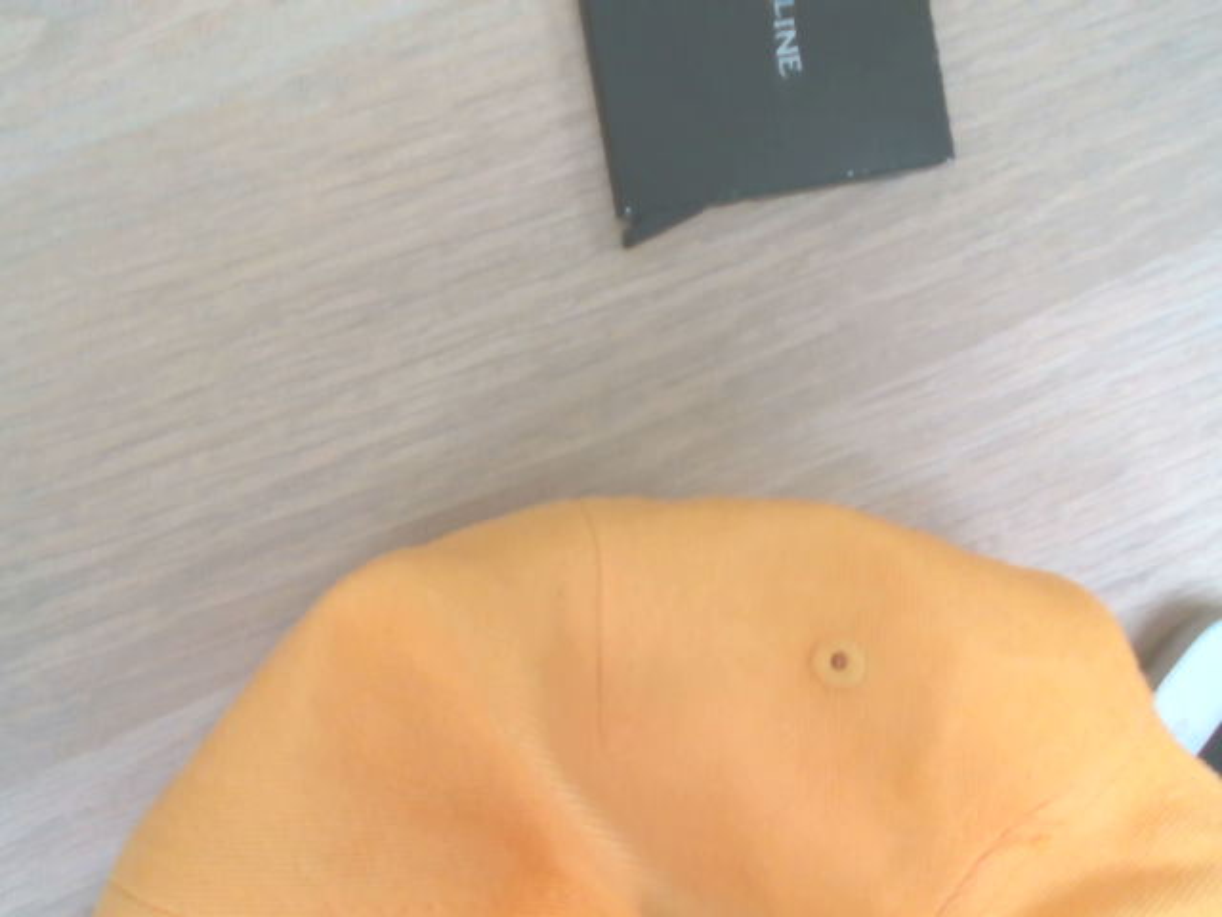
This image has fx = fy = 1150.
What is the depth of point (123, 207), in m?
0.215
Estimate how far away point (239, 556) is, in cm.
21.7
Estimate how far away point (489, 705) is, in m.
0.161
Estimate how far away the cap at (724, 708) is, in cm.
17.1
